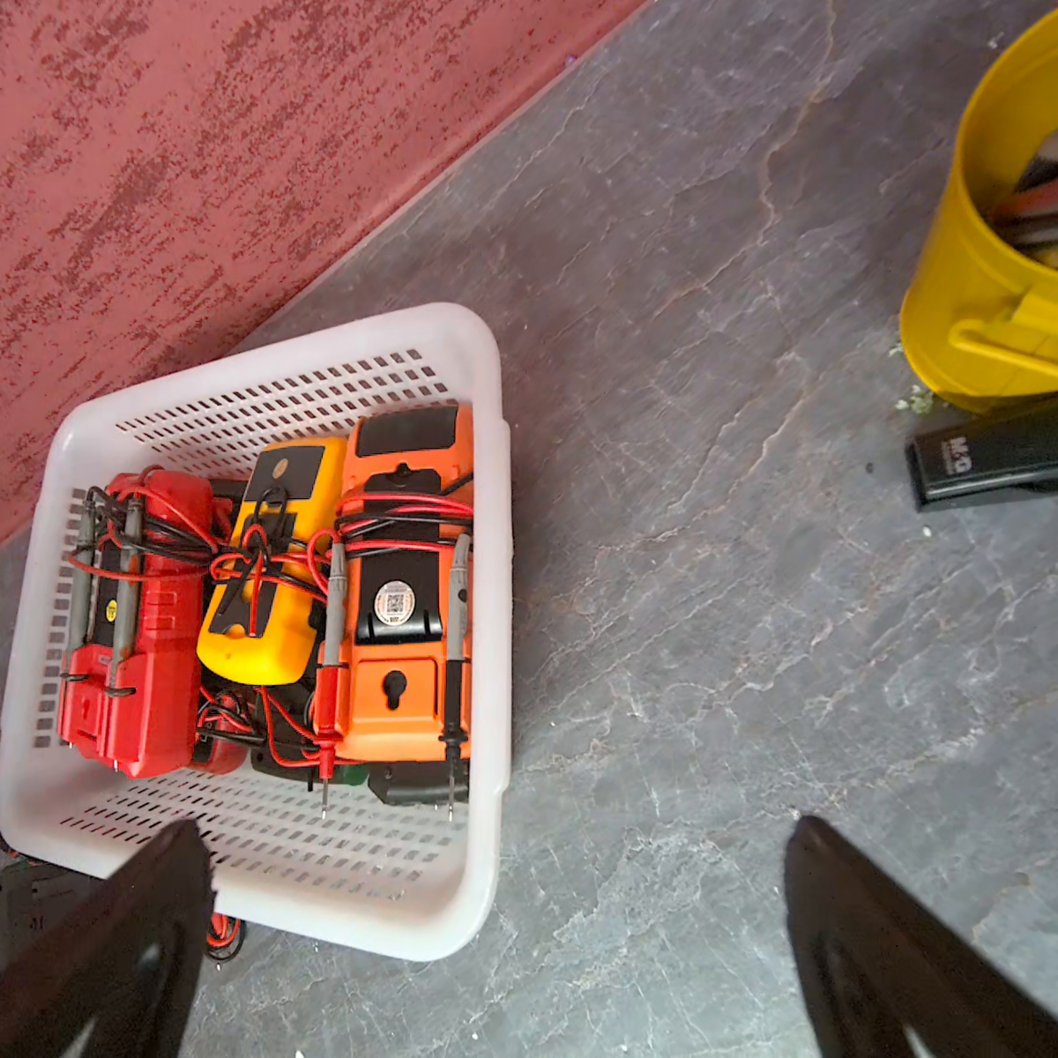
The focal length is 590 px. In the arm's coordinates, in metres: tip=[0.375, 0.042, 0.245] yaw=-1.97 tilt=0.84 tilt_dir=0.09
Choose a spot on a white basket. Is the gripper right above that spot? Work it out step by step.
White basket: pixel (383, 879)
Spot straight below the gripper: (708, 739)
Offset right in the image ≈ -0.133 m
Offset up in the image ≈ -0.056 m
Image right, in the arm's axes = (cos(yaw), sin(yaw)) = (cos(-1.97), sin(-1.97)) = (-0.389, -0.921)
Image up, in the arm's axes = (-sin(yaw), cos(yaw)) = (0.921, -0.389)
Move = offset right × image right + offset up × image up = -0.133 × (-0.389, -0.921) + (-0.056) × (0.921, -0.389) = (0.000, 0.144) m
Target = tip + move = (0.375, 0.042) + (0.000, 0.144) = (0.375, 0.186) m
Length of the move = √(0.000² + 0.144²) = 0.144 m
Lined up (within 0.02 m)? 0.144 ≥ 0.02, so no
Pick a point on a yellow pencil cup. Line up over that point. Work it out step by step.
Yellow pencil cup: pixel (1011, 328)
Spot straight below the gripper: (708, 739)
Offset right in the image ≈ 0.122 m
Offset up in the image ≈ 0.136 m
Image right, in the arm's axes = (cos(yaw), sin(yaw)) = (cos(-1.97), sin(-1.97)) = (-0.389, -0.921)
Image up, in the arm's axes = (-sin(yaw), cos(yaw)) = (0.921, -0.389)
Move = offset right × image right + offset up × image up = 0.122 × (-0.389, -0.921) + 0.136 × (0.921, -0.389) = (0.078, -0.165) m
Target = tip + move = (0.375, 0.042) + (0.078, -0.165) = (0.453, -0.123) m
Length of the move = √(0.078² + (-0.165)²) = 0.183 m
Lined up before moving (within 0.02 m)? 0.183 ≥ 0.02, so no
